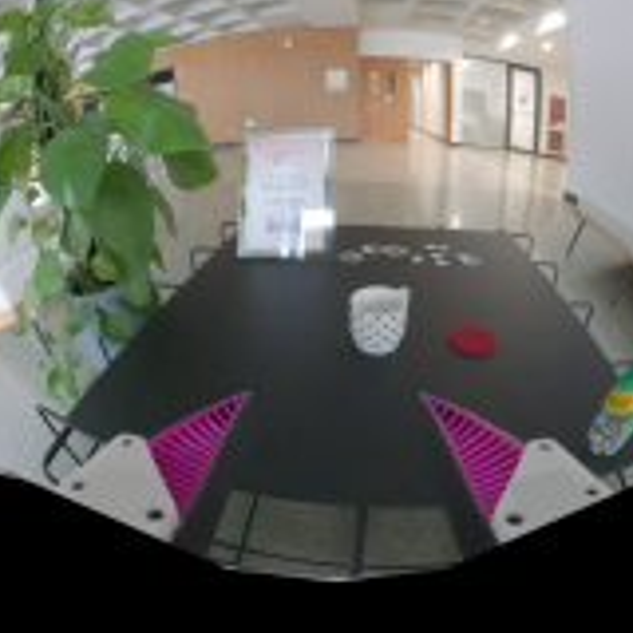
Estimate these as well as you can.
Where in the image can you see the white cup? -> (377, 318)
I wonder if the white sign near (286, 195) is further away from the camera than the spot at (294, 65). -> No.
What's nearer the camera in this picture, the spot at (468, 108) or the spot at (579, 164)? -> The spot at (579, 164), by the look of it.
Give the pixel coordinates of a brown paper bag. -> I'd need a view that shows the brown paper bag, and this one doesn't.
Give the pixel coordinates of the dark table. -> (290, 361)
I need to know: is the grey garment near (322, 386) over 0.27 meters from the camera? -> I don't see the grey garment anywhere in the frame.
Where in the image can you see the large potted plant? -> (73, 164)
